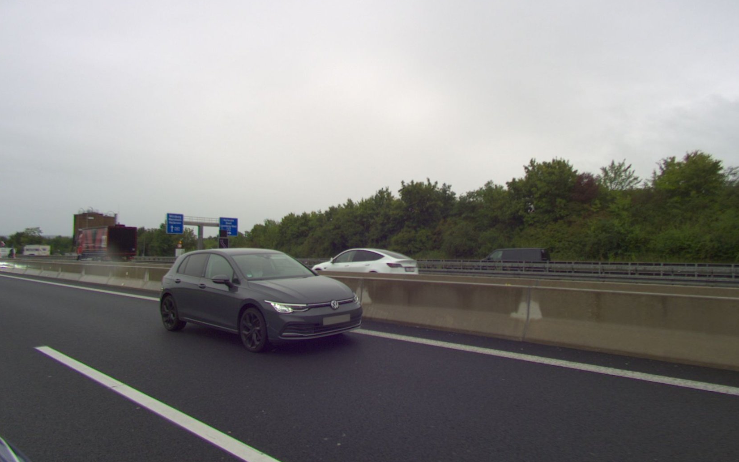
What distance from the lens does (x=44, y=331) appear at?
8.12m

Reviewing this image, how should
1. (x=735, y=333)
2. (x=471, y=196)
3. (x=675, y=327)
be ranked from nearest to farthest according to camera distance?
(x=735, y=333) → (x=675, y=327) → (x=471, y=196)

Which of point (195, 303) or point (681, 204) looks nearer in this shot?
point (195, 303)

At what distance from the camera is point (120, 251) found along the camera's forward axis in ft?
135

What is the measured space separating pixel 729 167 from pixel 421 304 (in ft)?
157

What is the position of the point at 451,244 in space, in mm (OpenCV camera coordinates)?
(10316, 1643, 56108)

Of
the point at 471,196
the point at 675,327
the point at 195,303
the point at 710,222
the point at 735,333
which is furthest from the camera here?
the point at 471,196

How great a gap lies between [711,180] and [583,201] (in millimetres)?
11499

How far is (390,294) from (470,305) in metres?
1.78

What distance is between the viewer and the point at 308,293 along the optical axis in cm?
757

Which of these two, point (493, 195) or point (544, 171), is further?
point (493, 195)

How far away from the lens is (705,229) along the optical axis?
37.1 metres

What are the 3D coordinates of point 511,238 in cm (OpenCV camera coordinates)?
(1696, 88, 5309)

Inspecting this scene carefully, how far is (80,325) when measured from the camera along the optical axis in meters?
9.03

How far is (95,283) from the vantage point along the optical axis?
19.2 meters

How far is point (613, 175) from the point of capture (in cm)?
4719

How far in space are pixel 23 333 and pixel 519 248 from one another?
1919 inches

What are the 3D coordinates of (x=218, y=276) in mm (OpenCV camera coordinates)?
(-2945, 867, 8706)

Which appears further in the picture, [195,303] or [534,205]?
[534,205]

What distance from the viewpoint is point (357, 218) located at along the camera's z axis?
76397 mm

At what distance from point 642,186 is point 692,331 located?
152ft

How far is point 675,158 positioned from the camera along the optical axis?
1870 inches

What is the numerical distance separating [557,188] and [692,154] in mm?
13318
